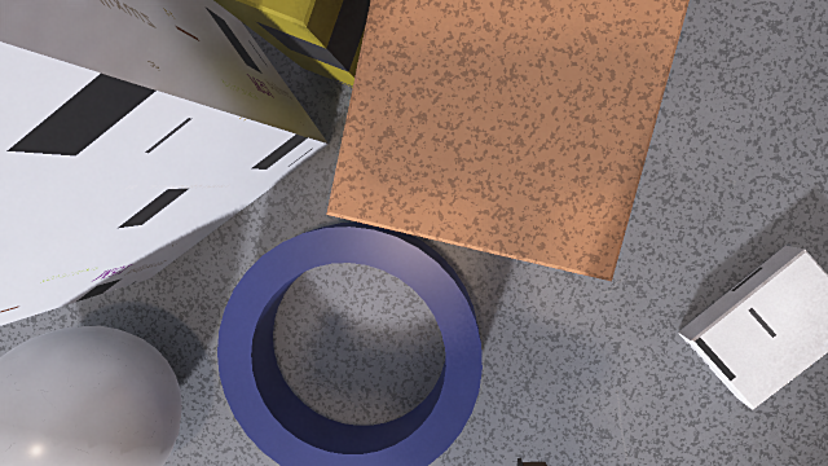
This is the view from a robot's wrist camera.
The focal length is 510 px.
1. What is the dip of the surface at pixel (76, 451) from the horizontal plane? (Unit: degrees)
About 37°.
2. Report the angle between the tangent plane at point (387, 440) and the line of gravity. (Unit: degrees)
About 1°.
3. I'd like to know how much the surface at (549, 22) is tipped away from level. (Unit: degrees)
About 0°.
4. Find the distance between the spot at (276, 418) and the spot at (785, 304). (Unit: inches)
About 8 inches.
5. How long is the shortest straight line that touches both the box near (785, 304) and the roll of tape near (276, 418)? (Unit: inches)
About 3 inches.
